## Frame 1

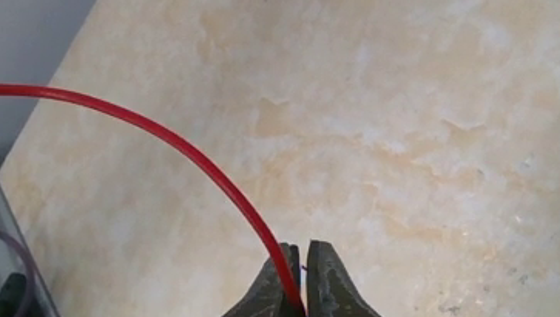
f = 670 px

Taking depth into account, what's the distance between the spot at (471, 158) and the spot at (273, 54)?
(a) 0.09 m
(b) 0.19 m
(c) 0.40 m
b
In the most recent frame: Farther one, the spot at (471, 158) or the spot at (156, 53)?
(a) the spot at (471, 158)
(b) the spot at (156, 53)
b
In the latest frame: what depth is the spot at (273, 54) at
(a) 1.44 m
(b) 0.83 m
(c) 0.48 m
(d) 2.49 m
c
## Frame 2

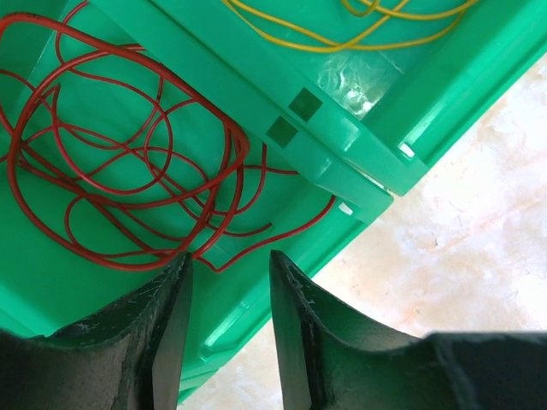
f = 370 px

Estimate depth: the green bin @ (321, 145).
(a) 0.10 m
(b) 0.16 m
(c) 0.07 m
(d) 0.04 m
a
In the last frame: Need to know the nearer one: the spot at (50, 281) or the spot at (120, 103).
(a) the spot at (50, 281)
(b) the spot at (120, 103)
a
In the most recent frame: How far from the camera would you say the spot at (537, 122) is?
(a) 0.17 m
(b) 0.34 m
a
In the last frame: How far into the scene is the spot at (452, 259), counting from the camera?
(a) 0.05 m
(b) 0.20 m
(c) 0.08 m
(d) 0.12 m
b
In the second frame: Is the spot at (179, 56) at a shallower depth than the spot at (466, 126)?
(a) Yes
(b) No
a
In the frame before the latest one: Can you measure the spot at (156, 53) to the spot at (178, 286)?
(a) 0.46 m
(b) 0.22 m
b
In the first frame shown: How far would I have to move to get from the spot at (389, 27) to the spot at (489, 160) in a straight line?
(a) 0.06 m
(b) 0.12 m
b
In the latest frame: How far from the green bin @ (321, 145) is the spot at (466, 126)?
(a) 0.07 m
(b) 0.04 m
a
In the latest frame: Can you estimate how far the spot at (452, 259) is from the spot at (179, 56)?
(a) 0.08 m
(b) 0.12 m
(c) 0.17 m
c
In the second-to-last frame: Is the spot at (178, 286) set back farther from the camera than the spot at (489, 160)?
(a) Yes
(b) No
a
